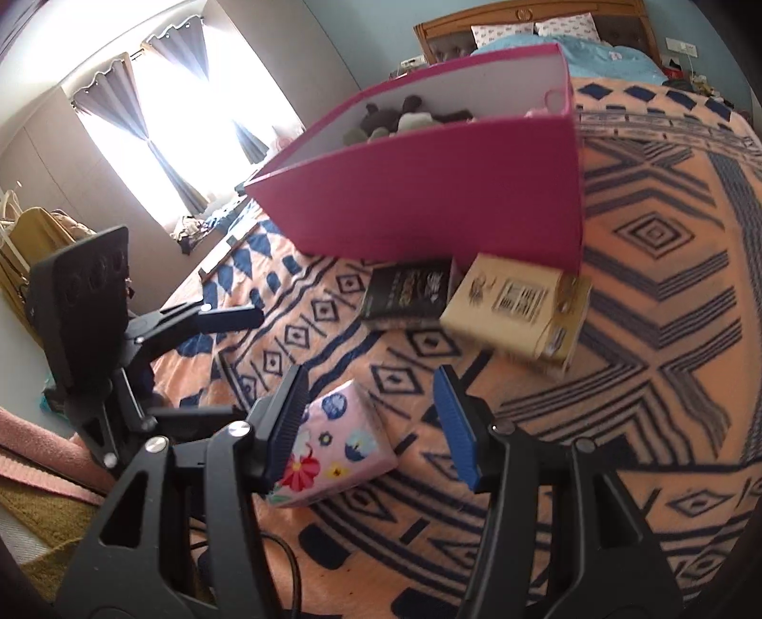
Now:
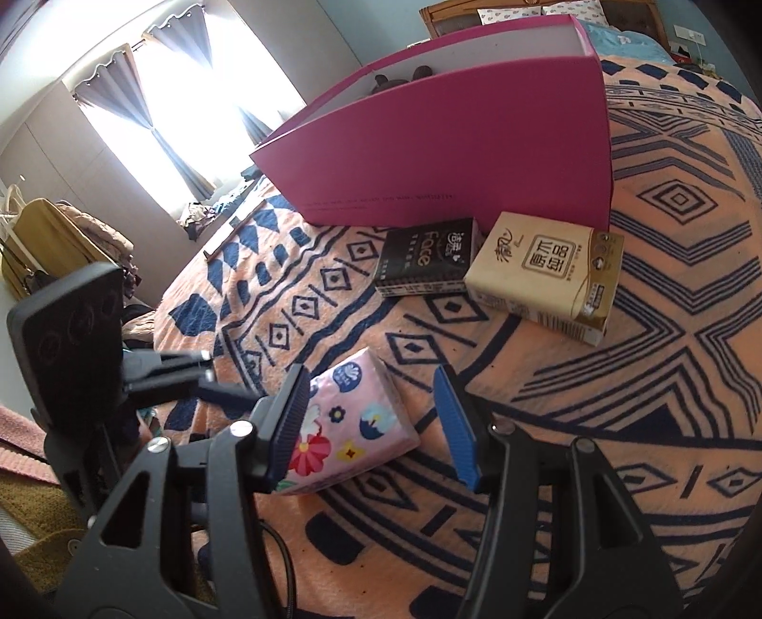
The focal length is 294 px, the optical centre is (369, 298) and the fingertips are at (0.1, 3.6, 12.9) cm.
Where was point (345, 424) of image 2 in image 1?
[332, 448]
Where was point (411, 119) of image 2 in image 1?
[396, 168]
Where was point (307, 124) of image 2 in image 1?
[301, 165]
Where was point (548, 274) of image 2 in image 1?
[516, 316]
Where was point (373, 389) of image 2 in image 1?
[356, 417]
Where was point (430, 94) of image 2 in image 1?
[417, 146]
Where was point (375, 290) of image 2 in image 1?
[361, 324]
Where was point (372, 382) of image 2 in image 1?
[356, 411]
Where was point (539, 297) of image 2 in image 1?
[506, 338]
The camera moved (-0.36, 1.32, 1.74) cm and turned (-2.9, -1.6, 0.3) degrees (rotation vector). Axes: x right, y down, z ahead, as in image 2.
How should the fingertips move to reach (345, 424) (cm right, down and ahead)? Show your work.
In image 1: (332, 448)
Lens distortion: too large to triangulate
Estimated depth ≈ 11.7 cm
Right of the camera ≈ -1.0 cm
Down from the camera ≈ 5.4 cm
Offset = (right, down, depth) - fingertips = (-1.0, 5.4, 11.7) - (0.1, 3.6, 12.9) = (-1.1, 1.8, -1.2) cm
Between the fingers? maybe
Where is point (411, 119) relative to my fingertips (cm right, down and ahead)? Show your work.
In image 1: (396, 168)
Lens distortion: too large to triangulate
Estimated depth ≈ 13.2 cm
Right of the camera ≈ 2.2 cm
Down from the camera ≈ -9.4 cm
Offset = (right, down, depth) - fingertips = (2.2, -9.4, 13.2) - (0.1, 3.6, 12.9) = (2.1, -13.0, 0.3) cm
Between the fingers? no
